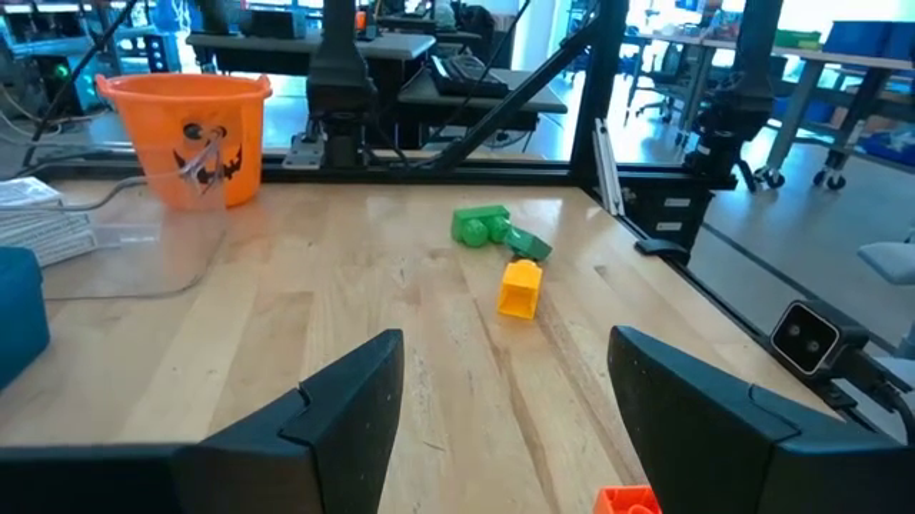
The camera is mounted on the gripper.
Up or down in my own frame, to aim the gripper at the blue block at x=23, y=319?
down
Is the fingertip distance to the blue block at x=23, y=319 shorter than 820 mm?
yes
